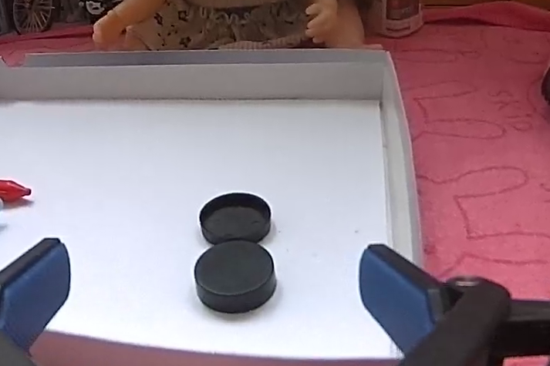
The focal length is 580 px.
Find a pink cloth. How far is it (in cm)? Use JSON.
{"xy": [520, 213], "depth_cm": 25.4}
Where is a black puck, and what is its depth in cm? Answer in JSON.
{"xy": [233, 275], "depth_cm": 22.9}
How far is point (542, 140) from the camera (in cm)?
30.3
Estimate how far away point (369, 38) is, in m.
0.448
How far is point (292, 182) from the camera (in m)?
0.296
